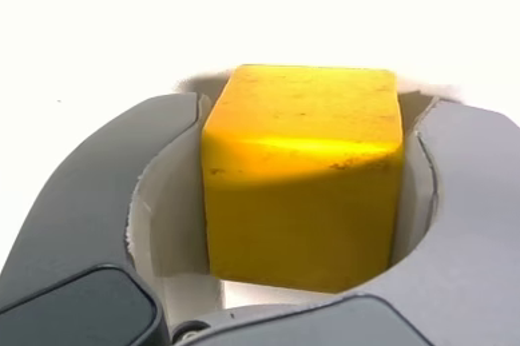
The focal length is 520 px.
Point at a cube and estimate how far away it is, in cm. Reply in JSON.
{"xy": [302, 175], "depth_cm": 10.1}
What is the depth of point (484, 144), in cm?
8.6
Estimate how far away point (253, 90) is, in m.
0.119
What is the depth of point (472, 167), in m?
0.080
